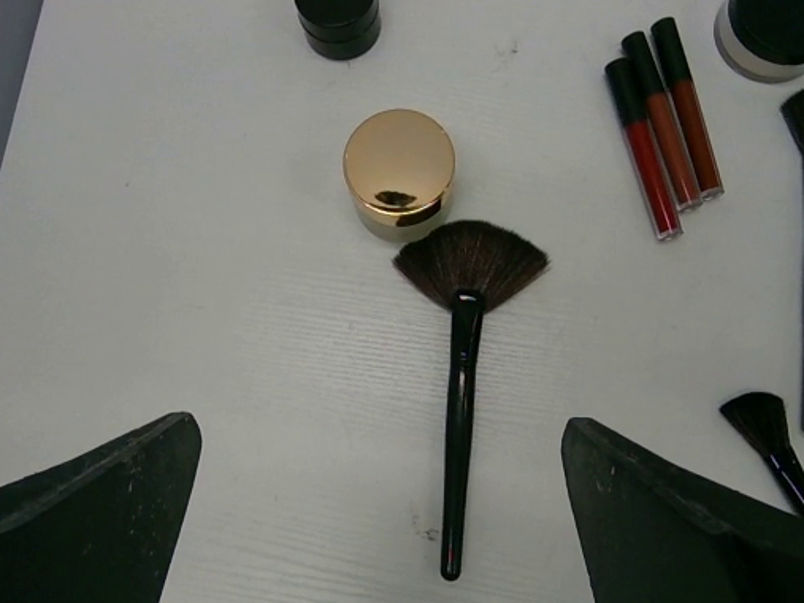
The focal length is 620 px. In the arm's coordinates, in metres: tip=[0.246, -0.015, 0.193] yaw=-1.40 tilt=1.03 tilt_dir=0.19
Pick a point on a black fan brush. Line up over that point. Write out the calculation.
Black fan brush: pixel (457, 397)
Spot straight below the gripper: (404, 441)
Offset right in the image ~ 0.027 m
Offset up in the image ~ 0.023 m
Image right, in the arm's axes = (cos(yaw), sin(yaw)) = (cos(-1.40), sin(-1.40)) = (0.170, -0.985)
Image up, in the arm's axes = (-sin(yaw), cos(yaw)) = (0.985, 0.170)
Move = offset right * image right + offset up * image up = 0.027 * (0.170, -0.985) + 0.023 * (0.985, 0.170) = (0.027, -0.023) m
New position = tip + move = (0.246, -0.015) + (0.027, -0.023) = (0.273, -0.038) m
Distance to move = sqrt(0.027**2 + (-0.023)**2) = 0.035 m
Already lined up (within 0.02 m)? 0.035 >= 0.02, so no
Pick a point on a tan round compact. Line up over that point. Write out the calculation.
Tan round compact: pixel (402, 164)
Spot straight below the gripper: (404, 441)
Offset right in the image ~ -0.001 m
Offset up in the image ~ 0.131 m
Image right, in the arm's axes = (cos(yaw), sin(yaw)) = (cos(-1.40), sin(-1.40)) = (0.170, -0.985)
Image up, in the arm's axes = (-sin(yaw), cos(yaw)) = (0.985, 0.170)
Move = offset right * image right + offset up * image up = -0.001 * (0.170, -0.985) + 0.131 * (0.985, 0.170) = (0.129, 0.023) m
New position = tip + move = (0.246, -0.015) + (0.129, 0.023) = (0.375, 0.008) m
Distance to move = sqrt(0.129**2 + 0.023**2) = 0.131 m
Already lined up (within 0.02 m)? 0.131 >= 0.02, so no
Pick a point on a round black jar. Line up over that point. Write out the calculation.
Round black jar: pixel (338, 5)
Spot straight below the gripper: (404, 441)
Offset right in the image ~ -0.036 m
Offset up in the image ~ 0.227 m
Image right, in the arm's axes = (cos(yaw), sin(yaw)) = (cos(-1.40), sin(-1.40)) = (0.170, -0.985)
Image up, in the arm's axes = (-sin(yaw), cos(yaw)) = (0.985, 0.170)
Move = offset right * image right + offset up * image up = -0.036 * (0.170, -0.985) + 0.227 * (0.985, 0.170) = (0.217, 0.074) m
New position = tip + move = (0.246, -0.015) + (0.217, 0.074) = (0.463, 0.059) m
Distance to move = sqrt(0.217**2 + 0.074**2) = 0.229 m
Already lined up (within 0.02 m)? 0.229 >= 0.02, so no
